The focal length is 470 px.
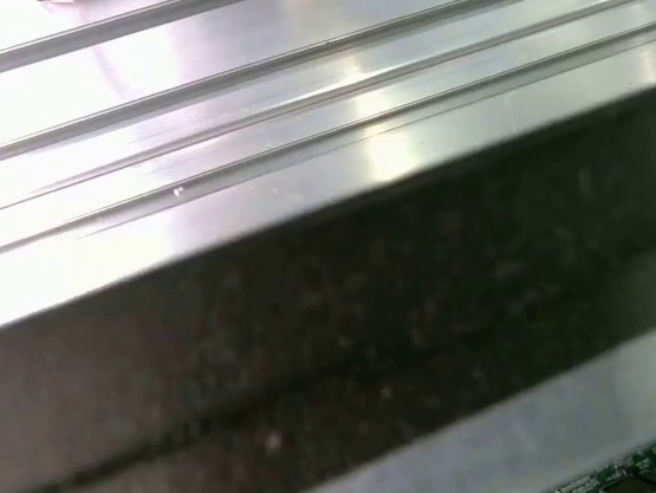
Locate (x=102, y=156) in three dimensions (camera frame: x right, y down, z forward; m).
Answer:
(-0.098, -0.039, 0.199)

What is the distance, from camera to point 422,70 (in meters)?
0.222

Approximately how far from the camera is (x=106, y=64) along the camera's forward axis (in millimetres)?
202

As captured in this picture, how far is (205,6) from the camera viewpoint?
210 mm

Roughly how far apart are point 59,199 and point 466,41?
0.655 ft

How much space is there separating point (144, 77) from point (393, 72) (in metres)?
0.113

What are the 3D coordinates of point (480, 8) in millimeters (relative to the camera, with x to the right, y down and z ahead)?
(74, -115, 228)

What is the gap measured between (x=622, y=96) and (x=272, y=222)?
0.590ft

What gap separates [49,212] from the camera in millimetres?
194

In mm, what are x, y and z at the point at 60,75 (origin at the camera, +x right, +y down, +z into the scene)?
(-117, -75, 199)

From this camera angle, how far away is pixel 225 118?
208 mm

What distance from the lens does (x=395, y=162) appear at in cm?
21.5

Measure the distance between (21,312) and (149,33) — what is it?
0.133 m

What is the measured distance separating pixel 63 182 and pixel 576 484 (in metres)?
0.238

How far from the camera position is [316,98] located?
21.4 cm

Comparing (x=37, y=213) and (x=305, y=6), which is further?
(x=305, y=6)

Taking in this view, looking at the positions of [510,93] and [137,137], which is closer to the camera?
[137,137]

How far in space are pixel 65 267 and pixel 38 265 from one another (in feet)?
0.038

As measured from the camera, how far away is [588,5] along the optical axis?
236 mm

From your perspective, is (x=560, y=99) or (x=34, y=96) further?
(x=560, y=99)

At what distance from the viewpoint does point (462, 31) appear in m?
0.226
